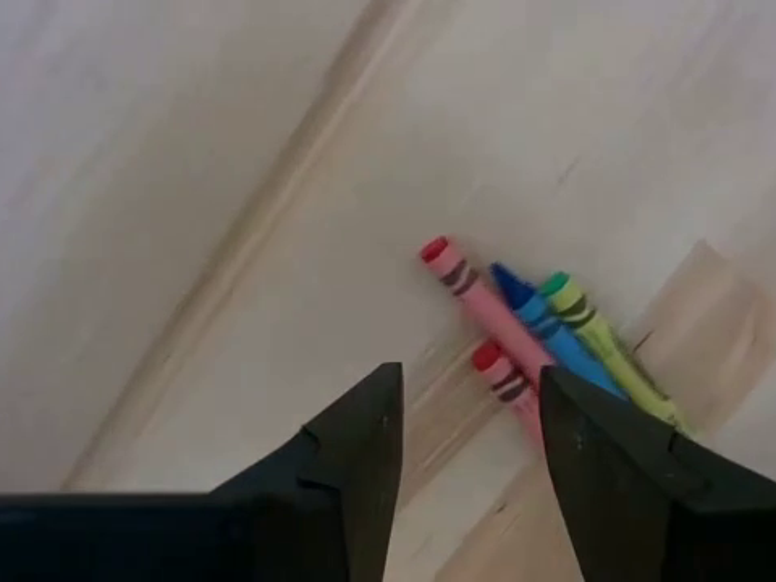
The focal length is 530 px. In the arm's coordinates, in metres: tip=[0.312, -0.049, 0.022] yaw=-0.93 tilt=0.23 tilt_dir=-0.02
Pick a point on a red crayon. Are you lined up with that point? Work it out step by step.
Red crayon: at (510, 385)
Going straight down, the gripper lands at: (449, 350)
Error right in the image ≈ 0.016 m
Error up in the image ≈ -0.009 m
Image right, in the arm's axes = (cos(yaw), sin(yaw)) = (cos(-0.93), sin(-0.93)) = (0.598, -0.802)
Image up, in the arm's axes = (-sin(yaw), cos(yaw)) = (0.802, 0.598)
Move = error right · image right + error up · image up = 0.016 · (0.598, -0.802) + (-0.009) · (0.802, 0.598) = (0.002, -0.018) m
Goal = tip + move = (0.312, -0.049) + (0.002, -0.018) = (0.314, -0.067) m
Length of the move = √(0.002² + (-0.018)²) = 0.018 m
Lined up (within 0.02 m)? 0.018 < 0.02, so yes
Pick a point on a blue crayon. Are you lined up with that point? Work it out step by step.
Blue crayon: at (524, 299)
Going straight down, the gripper lands at: (449, 350)
Error right in the image ≈ 0.018 m
Error up in the image ≈ 0.014 m
Image right, in the arm's axes = (cos(yaw), sin(yaw)) = (cos(-0.93), sin(-0.93)) = (0.598, -0.802)
Image up, in the arm's axes = (-sin(yaw), cos(yaw)) = (0.802, 0.598)
Move = error right · image right + error up · image up = 0.018 · (0.598, -0.802) + 0.014 · (0.802, 0.598) = (0.022, -0.006) m
Goal = tip + move = (0.312, -0.049) + (0.022, -0.006) = (0.334, -0.055) m
Length of the move = √(0.022² + (-0.006)²) = 0.023 m
Lined up (within 0.02 m)? 0.023 ≥ 0.02, so no
